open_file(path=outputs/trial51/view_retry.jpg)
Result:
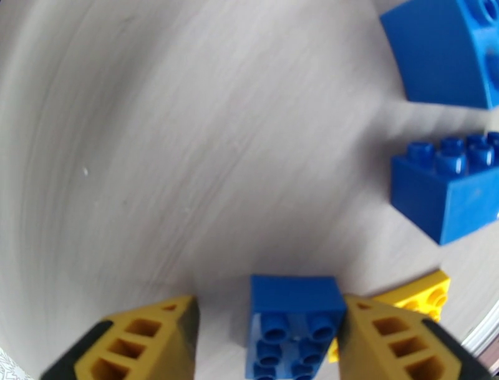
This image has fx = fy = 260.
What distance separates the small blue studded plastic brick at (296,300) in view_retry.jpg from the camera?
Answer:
7.9 cm
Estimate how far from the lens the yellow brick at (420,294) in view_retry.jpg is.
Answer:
9.0 cm
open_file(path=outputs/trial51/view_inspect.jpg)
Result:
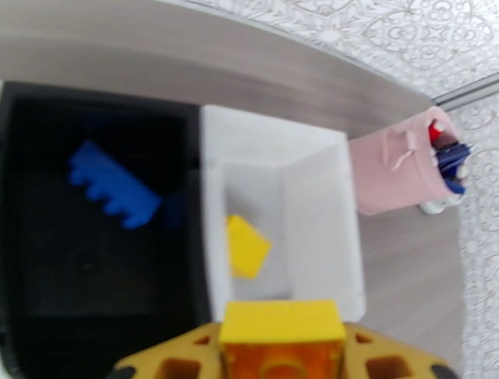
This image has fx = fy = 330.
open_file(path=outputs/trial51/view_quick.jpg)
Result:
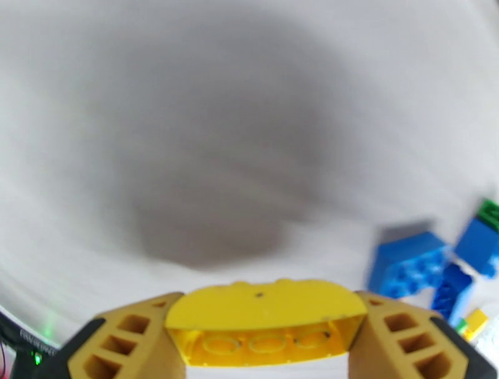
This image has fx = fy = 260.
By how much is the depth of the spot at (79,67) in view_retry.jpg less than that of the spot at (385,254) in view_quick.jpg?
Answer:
5.7 cm
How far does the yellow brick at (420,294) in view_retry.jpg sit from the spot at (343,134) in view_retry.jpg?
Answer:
8.0 cm
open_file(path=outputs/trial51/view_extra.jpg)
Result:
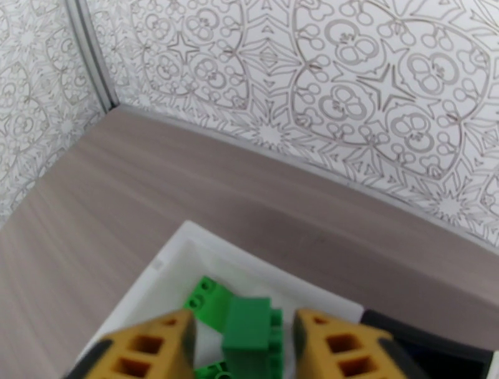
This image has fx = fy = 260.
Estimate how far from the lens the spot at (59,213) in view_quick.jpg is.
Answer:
9.0 cm
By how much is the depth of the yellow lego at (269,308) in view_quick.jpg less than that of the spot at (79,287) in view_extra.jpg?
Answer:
14.0 cm
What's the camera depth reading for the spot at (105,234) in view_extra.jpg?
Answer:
25.2 cm
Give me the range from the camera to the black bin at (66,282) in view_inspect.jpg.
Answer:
18.6 cm
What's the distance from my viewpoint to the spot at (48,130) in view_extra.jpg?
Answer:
36.7 cm
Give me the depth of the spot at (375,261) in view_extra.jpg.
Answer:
21.2 cm
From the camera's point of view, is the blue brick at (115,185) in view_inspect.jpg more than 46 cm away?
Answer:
nope
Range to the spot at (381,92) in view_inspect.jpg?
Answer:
43.6 cm
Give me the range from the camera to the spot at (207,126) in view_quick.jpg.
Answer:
9.3 cm
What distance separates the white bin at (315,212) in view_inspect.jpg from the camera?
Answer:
26.0 cm
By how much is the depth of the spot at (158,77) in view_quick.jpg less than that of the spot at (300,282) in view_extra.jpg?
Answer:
5.0 cm
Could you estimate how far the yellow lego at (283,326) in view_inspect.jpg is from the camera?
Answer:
7.3 cm
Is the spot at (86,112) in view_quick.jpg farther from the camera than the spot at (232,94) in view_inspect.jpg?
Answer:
nope
